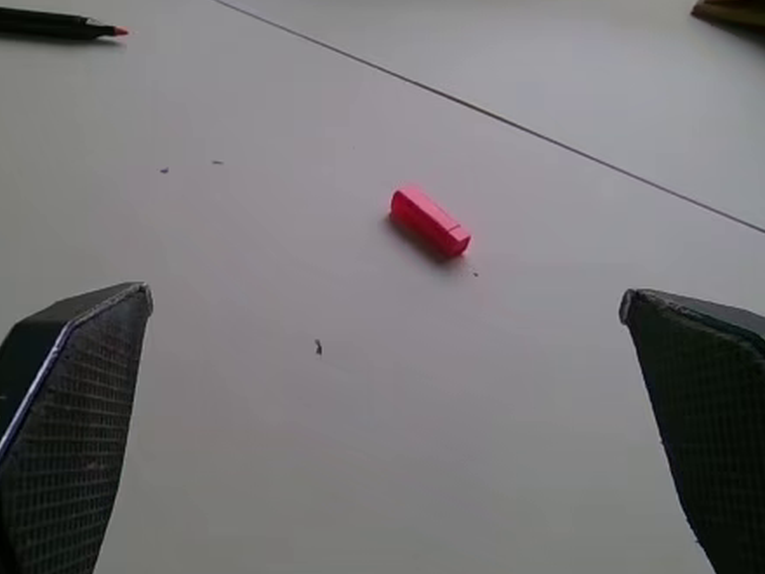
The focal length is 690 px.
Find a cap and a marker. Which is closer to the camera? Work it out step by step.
Cap: at (428, 221), depth ≈ 23.4 cm
Marker: at (18, 20), depth ≈ 30.9 cm
Depths: 23.4 < 30.9
Answer: cap
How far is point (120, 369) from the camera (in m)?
0.09
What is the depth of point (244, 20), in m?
0.34
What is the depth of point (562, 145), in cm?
28.0
